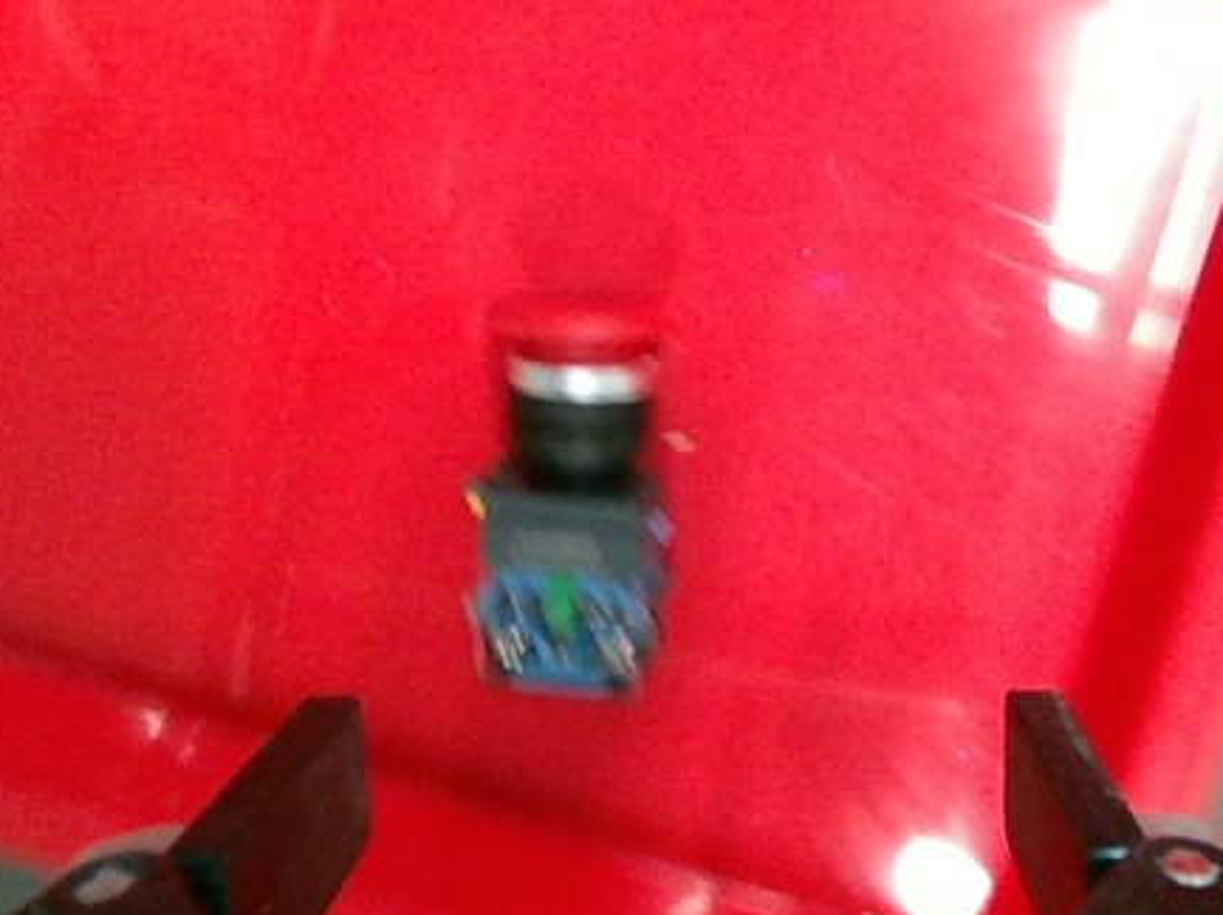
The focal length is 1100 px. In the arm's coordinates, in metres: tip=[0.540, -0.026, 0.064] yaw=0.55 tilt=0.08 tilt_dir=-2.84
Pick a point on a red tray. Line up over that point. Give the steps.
Red tray: pixel (185, 88)
Spot straight below the gripper: (738, 609)
Error right in the picture ≈ -0.122 m
Error up in the picture ≈ 0.117 m
Picture right, in the arm's axes = (cos(yaw), sin(yaw)) = (cos(0.55), sin(0.55)) = (0.853, 0.523)
Picture up, in the arm's axes = (-sin(yaw), cos(yaw)) = (-0.523, 0.853)
Move = error right * picture right + error up * picture up = -0.122 * (0.853, 0.523) + 0.117 * (-0.523, 0.853) = (-0.165, 0.036) m
Goal = tip + move = (0.540, -0.026) + (-0.165, 0.036) = (0.375, 0.010) m
Distance to move = sqrt((-0.165)^2 + 0.036^2) = 0.169 m
Lined up to begin with (within 0.02 m)? 0.169 >= 0.02, so no
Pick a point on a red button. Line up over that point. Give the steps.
Red button: pixel (571, 512)
Spot straight below the gripper: (738, 609)
Error right in the picture ≈ -0.029 m
Error up in the picture ≈ 0.028 m
Picture right, in the arm's axes = (cos(yaw), sin(yaw)) = (cos(0.55), sin(0.55)) = (0.853, 0.523)
Picture up, in the arm's axes = (-sin(yaw), cos(yaw)) = (-0.523, 0.853)
Move = error right * picture right + error up * picture up = -0.029 * (0.853, 0.523) + 0.028 * (-0.523, 0.853) = (-0.039, 0.009) m
Goal = tip + move = (0.540, -0.026) + (-0.039, 0.009) = (0.501, -0.017) m
Distance to move = sqrt((-0.039)^2 + 0.009^2) = 0.040 m
Lined up to begin with (within 0.02 m)? 0.040 >= 0.02, so no
